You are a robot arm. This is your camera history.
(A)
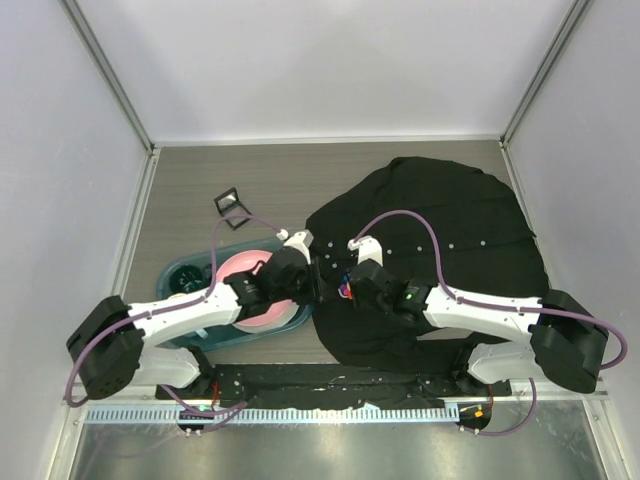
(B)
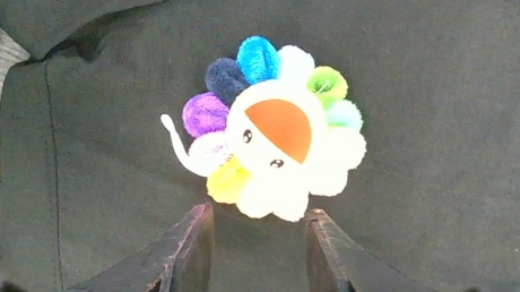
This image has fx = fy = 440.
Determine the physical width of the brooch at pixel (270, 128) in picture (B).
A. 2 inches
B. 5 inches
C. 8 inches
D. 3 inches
D
